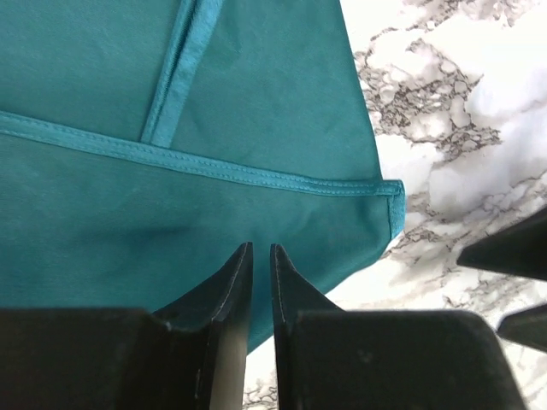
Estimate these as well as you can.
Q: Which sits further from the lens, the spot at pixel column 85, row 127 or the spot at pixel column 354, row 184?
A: spot at pixel column 354, row 184
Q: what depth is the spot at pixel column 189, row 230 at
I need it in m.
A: 0.17
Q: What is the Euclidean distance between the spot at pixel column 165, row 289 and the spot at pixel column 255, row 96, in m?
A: 0.11
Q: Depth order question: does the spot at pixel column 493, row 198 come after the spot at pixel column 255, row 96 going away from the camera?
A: yep
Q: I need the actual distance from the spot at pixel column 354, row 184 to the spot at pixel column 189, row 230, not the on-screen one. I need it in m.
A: 0.10
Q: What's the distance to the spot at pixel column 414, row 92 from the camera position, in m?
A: 0.21
